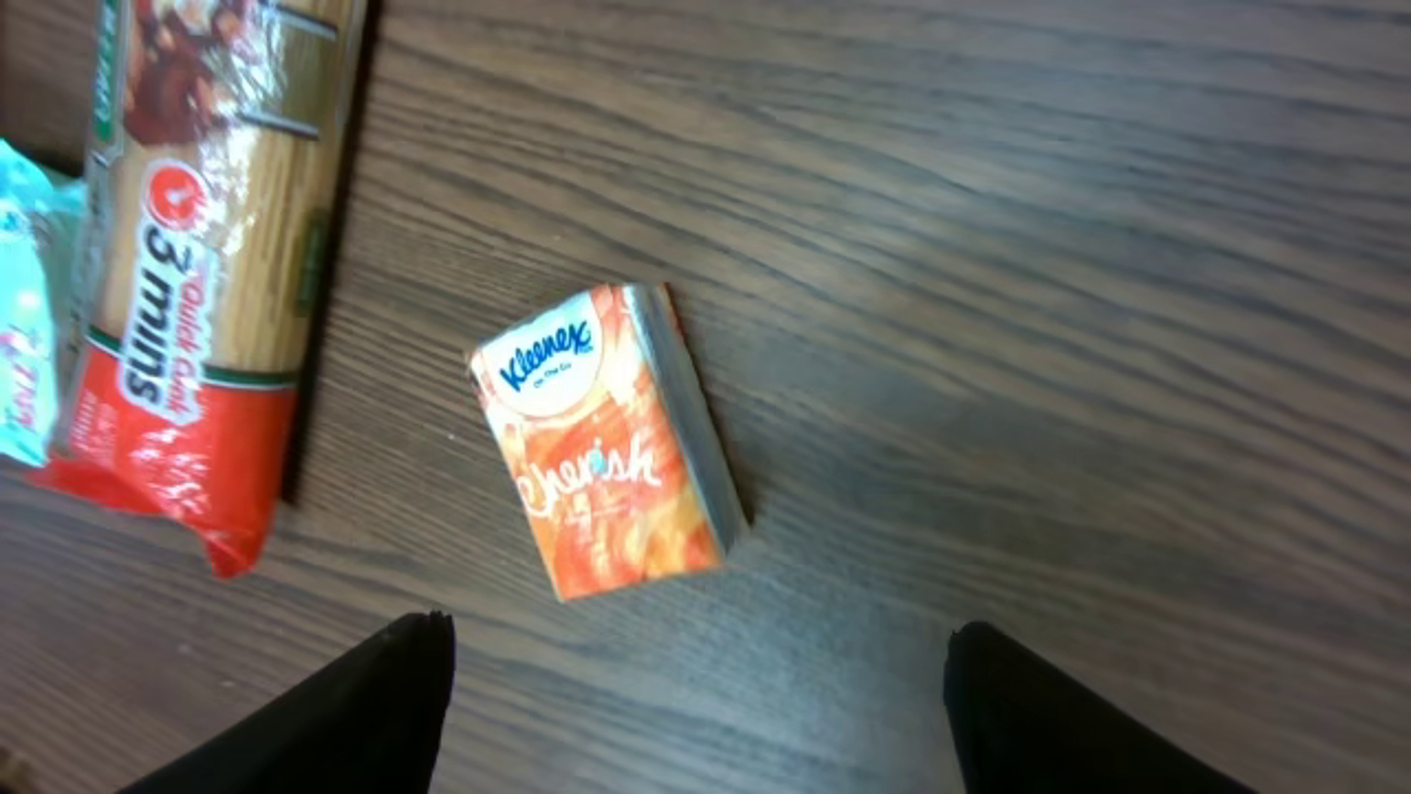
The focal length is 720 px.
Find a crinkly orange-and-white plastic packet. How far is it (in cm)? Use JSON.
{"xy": [585, 376], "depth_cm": 17.4}
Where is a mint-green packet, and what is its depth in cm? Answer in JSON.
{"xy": [40, 206], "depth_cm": 23.0}
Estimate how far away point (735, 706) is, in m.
0.208
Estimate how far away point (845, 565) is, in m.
0.192
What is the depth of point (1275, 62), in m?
0.148
